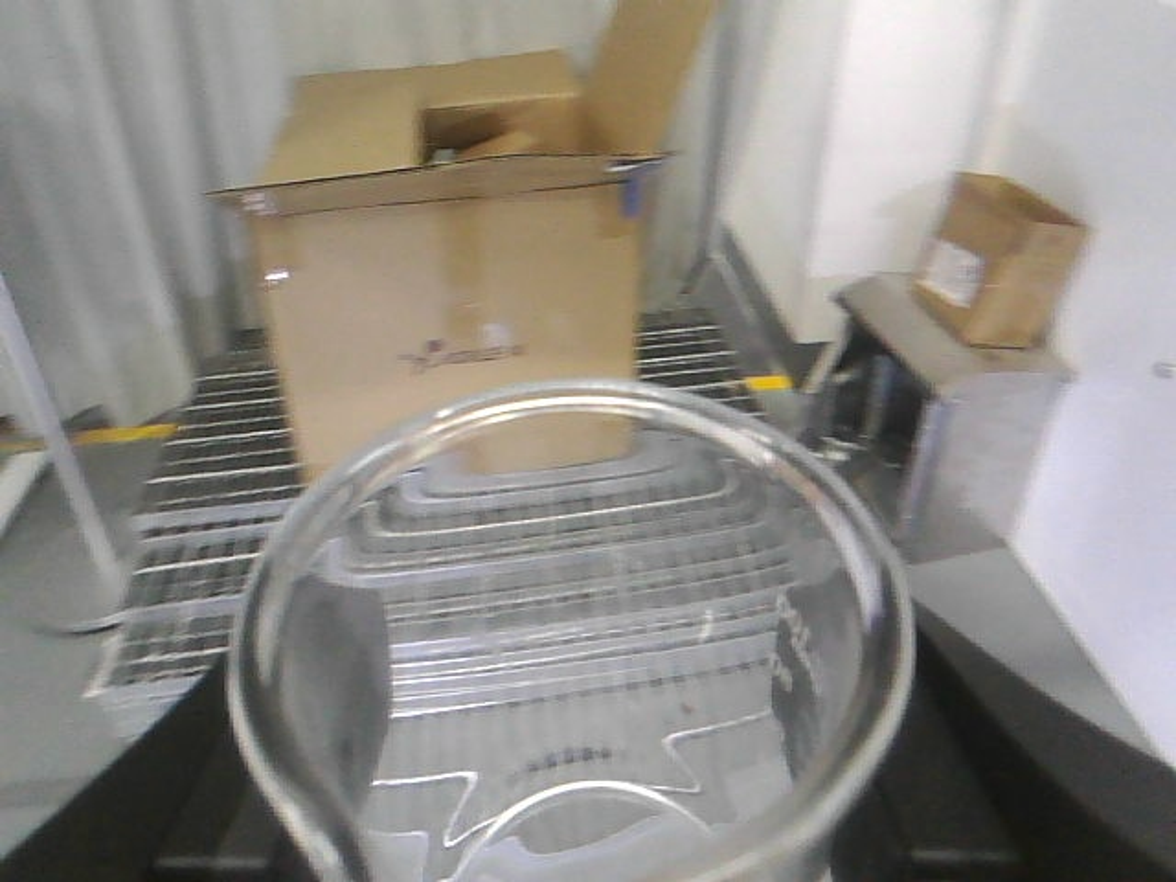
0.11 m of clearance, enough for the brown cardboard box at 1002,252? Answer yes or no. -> no
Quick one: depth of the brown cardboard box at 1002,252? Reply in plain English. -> Somewhere near 1.34 m.
